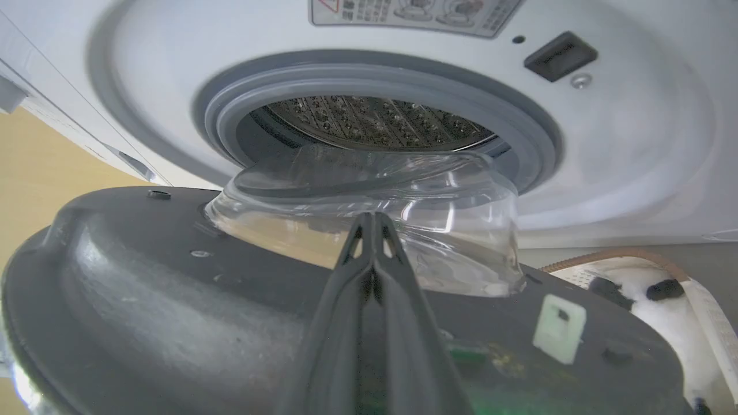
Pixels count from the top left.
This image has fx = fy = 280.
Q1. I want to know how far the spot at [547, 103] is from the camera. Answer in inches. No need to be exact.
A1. The spot at [547, 103] sits about 7in away.

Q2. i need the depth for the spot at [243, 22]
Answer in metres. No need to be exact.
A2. 0.14m from the camera.

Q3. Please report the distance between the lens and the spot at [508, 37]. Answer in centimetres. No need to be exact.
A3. Depth: 13cm.

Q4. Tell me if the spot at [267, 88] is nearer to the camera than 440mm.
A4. yep

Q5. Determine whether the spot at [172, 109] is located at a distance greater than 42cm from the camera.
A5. nope

